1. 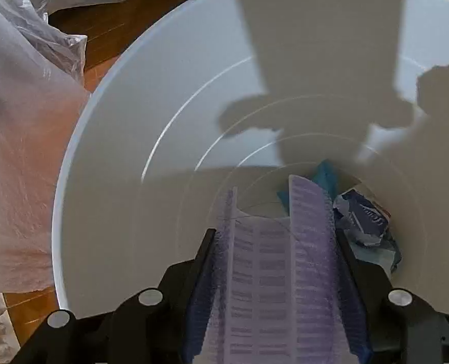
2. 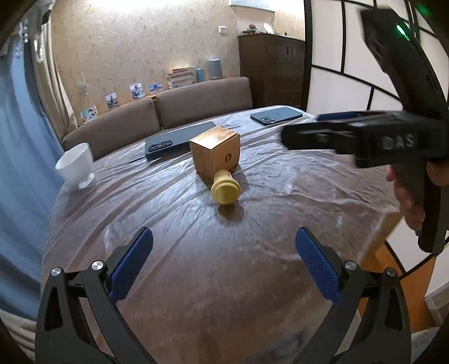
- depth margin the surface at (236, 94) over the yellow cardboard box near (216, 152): 1.253 m.
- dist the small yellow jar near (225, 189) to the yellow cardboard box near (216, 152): 0.053 m.
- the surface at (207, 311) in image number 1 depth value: 0.089 m.
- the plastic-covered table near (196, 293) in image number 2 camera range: 0.137 m.
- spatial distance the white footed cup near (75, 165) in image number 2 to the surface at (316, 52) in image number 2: 1.209 m.
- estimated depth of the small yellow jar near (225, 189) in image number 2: 0.193 m.
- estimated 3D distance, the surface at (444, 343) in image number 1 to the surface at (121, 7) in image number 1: 1.112 m.
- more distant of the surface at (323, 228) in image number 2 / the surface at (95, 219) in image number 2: The surface at (95, 219) in image number 2.
